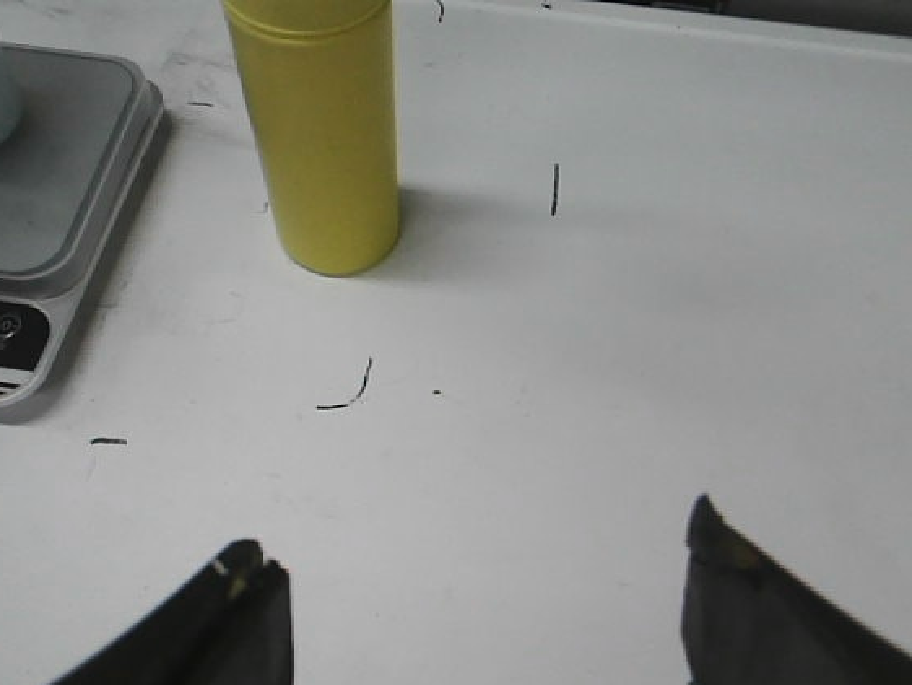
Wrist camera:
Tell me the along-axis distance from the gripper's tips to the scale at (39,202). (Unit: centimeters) The fingertips would come level with the scale at (39,202) after a forward move of 28.3 cm.
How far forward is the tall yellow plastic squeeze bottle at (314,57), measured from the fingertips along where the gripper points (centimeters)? Measured along the approach axis, the fingertips are short of the tall yellow plastic squeeze bottle at (314,57) by 22.1 cm.
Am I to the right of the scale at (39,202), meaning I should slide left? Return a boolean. True
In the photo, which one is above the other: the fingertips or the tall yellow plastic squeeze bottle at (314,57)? In the photo, the tall yellow plastic squeeze bottle at (314,57) is above the fingertips.
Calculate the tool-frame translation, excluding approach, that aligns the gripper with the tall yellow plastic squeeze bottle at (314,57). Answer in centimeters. To line the gripper up with the tall yellow plastic squeeze bottle at (314,57) in its own frame, it should move 6.1 cm left and 7.5 cm up.
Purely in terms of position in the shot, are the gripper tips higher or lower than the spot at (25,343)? In the shot, the gripper tips appear lower than the spot at (25,343).
